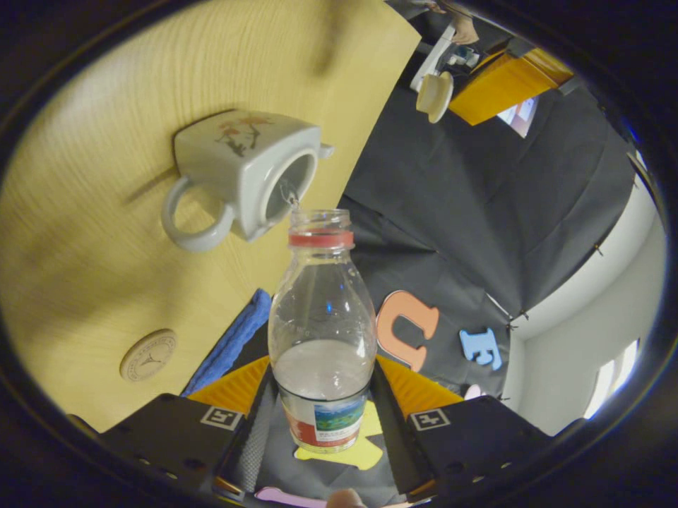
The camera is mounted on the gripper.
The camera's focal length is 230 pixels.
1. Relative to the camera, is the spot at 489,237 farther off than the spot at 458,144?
Yes
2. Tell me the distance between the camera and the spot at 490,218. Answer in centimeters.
101.2 cm
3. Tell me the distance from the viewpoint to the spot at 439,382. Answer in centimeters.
74.2 cm
